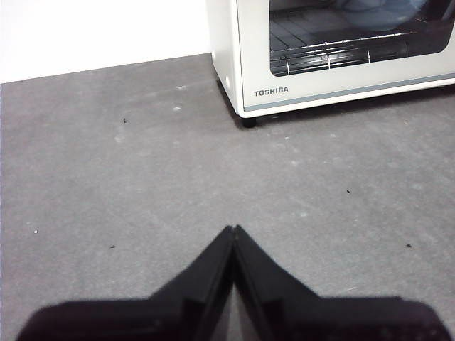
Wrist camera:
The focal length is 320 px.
Input: is the oven on the gripper's right side
Answer yes or no.
Output: Yes.
Input: Would a 60 centimeters advance of the TCP along its approach vector fall short of the oven? Answer yes or no.
Output: No.
Input: Seen from my wrist camera, is the oven above or below my line, and how far? Measure in centimetres.
Output: 7 centimeters up.
